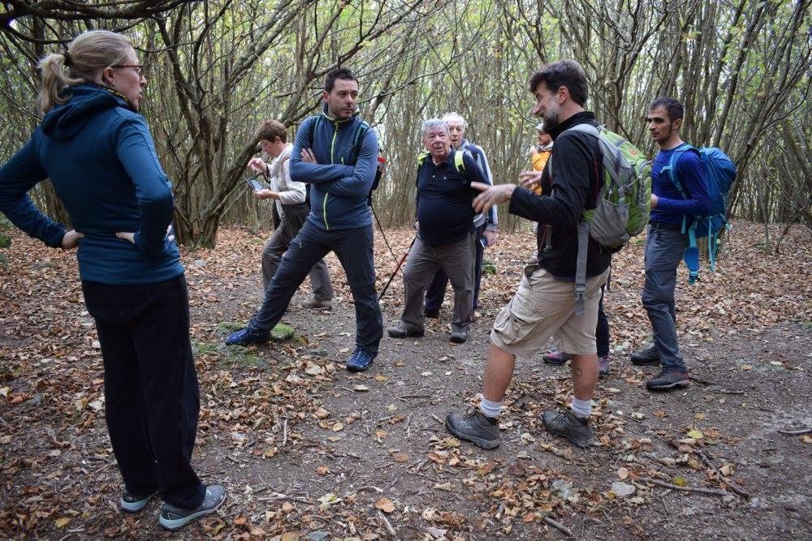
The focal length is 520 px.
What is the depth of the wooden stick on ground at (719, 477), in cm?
285.3
